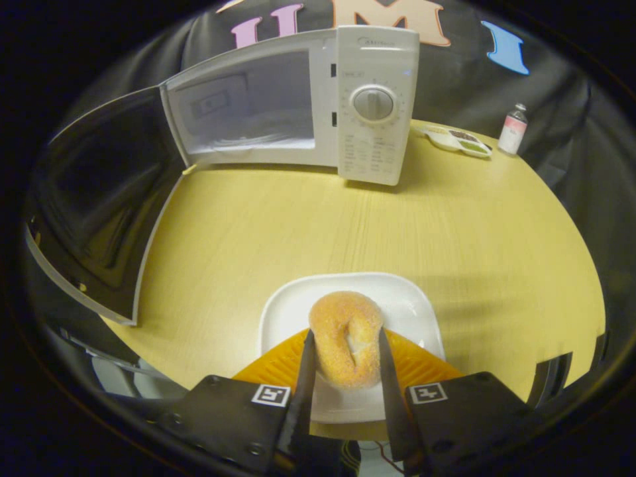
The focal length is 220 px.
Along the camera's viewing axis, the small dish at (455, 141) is 36.4 centimetres out.
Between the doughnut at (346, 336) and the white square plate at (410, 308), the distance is 6.7 centimetres.
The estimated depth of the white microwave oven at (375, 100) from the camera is 16.1 centimetres.
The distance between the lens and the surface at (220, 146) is 31.1 centimetres.
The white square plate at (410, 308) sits 15.7 centimetres from the camera.
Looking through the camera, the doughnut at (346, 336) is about 12.7 centimetres away.
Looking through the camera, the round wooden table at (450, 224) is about 21.9 centimetres away.
